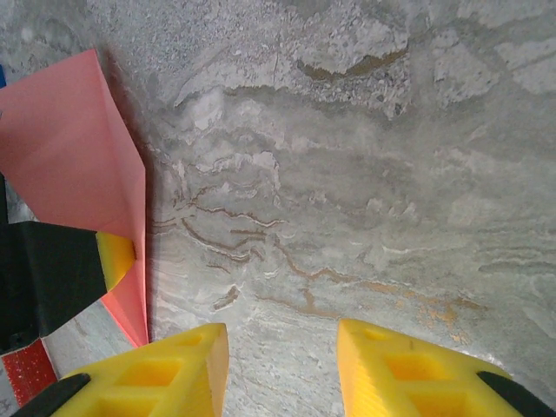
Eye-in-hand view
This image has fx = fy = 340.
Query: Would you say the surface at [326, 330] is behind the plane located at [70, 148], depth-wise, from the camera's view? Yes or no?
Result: no
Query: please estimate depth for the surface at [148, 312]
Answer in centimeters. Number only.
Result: 22.5
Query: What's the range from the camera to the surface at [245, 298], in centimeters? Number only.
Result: 16.0
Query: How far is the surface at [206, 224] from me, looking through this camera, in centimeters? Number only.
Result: 17.2
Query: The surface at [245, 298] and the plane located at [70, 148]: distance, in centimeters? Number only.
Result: 17.7
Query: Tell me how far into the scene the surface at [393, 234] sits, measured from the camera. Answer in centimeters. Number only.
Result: 10.9
